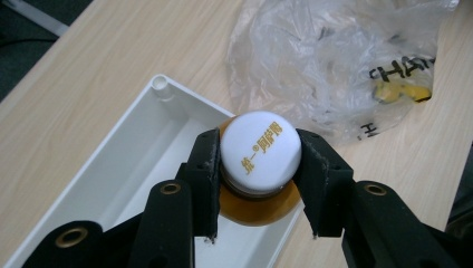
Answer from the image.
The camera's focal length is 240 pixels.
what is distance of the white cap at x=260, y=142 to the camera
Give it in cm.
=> 9.1 cm or so.
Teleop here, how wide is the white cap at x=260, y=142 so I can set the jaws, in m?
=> Just about 0.030 m.
